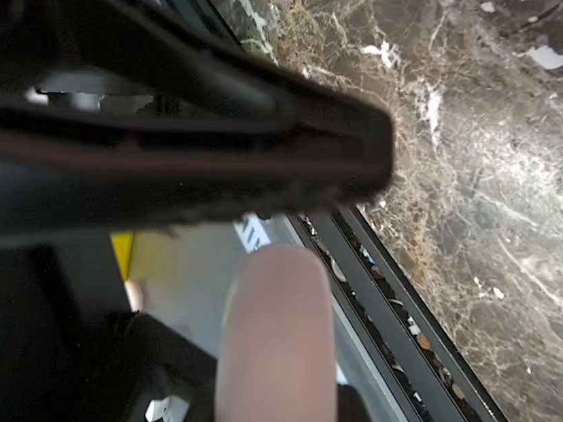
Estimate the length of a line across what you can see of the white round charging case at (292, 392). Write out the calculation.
Actual size ≈ 2.0 cm
Opposite edges: (215, 392), (336, 392)
Apparent size = 336 − 215 = 121 px
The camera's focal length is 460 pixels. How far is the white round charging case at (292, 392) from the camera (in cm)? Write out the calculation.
Distance from the camera = focal length × actual size ÷ apparent size = 460 × 2.0 ÷ 121 = 7.6 cm
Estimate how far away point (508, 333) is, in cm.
22.0
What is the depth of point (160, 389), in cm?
12.3
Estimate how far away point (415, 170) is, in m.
0.26
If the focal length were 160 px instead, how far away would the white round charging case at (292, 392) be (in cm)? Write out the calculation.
Distance from the camera = focal length × actual size ÷ apparent size = 160 × 2.0 ÷ 121 = 2.6 cm
